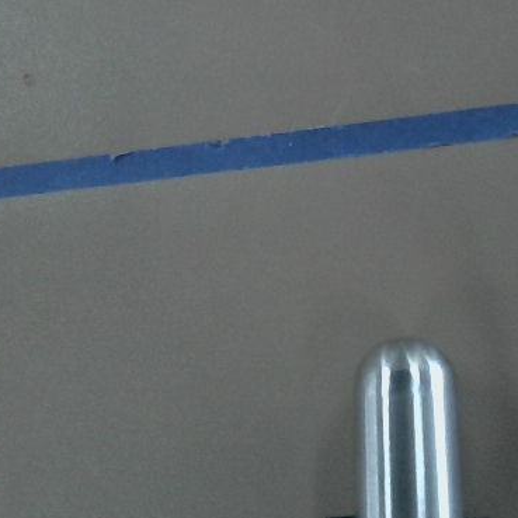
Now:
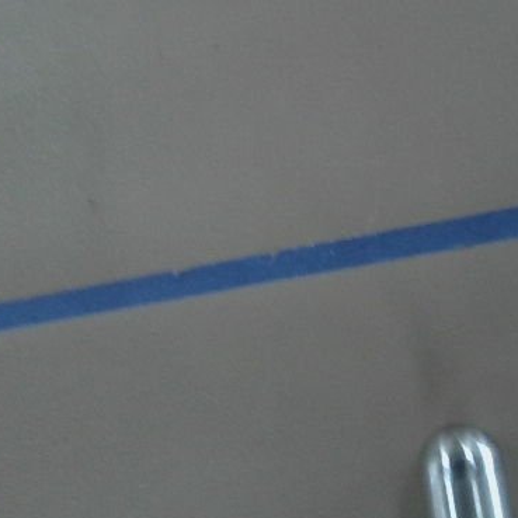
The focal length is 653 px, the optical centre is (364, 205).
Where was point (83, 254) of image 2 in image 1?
[10, 130]
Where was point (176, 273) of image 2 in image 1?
[113, 156]
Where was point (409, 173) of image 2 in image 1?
[385, 59]
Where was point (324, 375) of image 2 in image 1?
[272, 278]
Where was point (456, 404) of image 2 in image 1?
[418, 319]
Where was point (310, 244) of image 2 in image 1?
[267, 133]
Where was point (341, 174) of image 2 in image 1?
[308, 57]
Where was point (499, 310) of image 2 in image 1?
[474, 218]
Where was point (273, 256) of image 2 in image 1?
[223, 143]
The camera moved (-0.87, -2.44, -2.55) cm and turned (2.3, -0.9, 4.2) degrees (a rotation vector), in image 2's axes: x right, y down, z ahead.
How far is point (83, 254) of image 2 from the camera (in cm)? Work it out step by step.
In image 1: (10, 130)
Lens distortion: small
Corrected for the turn = (10, 130) rotated by (-2.3, 0.9, -4.2) degrees = (21, 182)
Shift in y = 182 - 254 = -72 px
Pixels from centre = 182 - 205 = -23 px
Depth = (focal length * move down - pixels from centre * move ahead) / shift = (653 * (-2.44) - (-23) * (-2.55)) / (-72) = (-1593.32 - 58.65) / (-72) = -1651.97 / (-72) = 22.9 cm
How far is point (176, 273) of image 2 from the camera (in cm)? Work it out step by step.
In image 1: (113, 156)
Lens distortion: small
Corrected for the turn = (113, 156) rotated by (-2.3, 0.9, -4.2) degrees = (123, 200)
Shift in y = 200 - 273 = -73 px
Pixels from centre = 200 - 205 = -5 px
Depth = (focal length * move down - pixels from centre * move ahead) / shift = (653 * (-2.44) - (-5) * (-2.55)) / (-73) = (-1593.32 - 12.75) / (-73) = -1606.07 / (-73) = 22.0 cm
